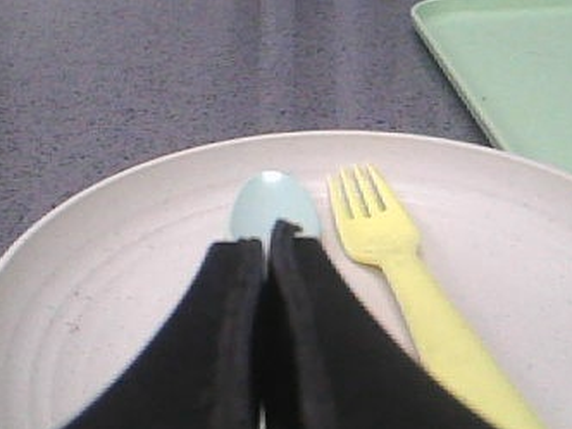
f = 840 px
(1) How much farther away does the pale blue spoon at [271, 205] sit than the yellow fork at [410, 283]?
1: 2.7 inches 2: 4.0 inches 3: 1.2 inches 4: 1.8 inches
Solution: 4
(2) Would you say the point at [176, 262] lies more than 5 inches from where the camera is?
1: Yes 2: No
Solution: 1
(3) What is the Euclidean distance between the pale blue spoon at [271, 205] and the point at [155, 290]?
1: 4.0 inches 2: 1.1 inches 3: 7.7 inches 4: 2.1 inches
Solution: 4
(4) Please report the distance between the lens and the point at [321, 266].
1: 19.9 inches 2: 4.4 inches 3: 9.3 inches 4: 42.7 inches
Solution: 2
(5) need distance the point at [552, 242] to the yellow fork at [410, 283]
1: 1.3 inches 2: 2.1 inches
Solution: 2
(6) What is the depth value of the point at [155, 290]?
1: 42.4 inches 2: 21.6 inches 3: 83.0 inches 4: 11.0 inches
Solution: 4
